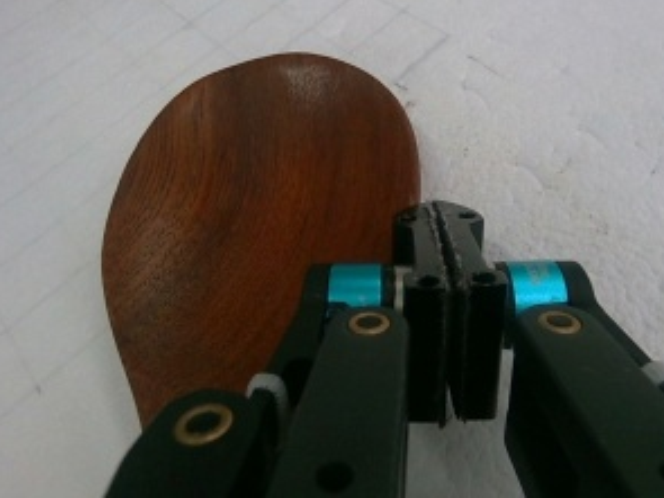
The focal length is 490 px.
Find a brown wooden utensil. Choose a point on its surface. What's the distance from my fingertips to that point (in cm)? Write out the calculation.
Where the fingertips would meet: pixel (421, 255), depth ≈ 11.2 cm
Brown wooden utensil: pixel (271, 176), depth ≈ 10.0 cm
Forward = object depth - fingertip depth = 10.0 - 11.2 = -1.2 cm
Right of the fingertips ≈ -3.2 cm
Down from the fingertips ≈ -1.7 cm
Total distance = √(forward² + right² + down²) = √((-1.2)² + (-3.2)² + (-1.7)²) = 3.8 cm
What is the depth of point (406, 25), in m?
0.152
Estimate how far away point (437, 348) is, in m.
0.071
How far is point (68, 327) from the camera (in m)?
0.119
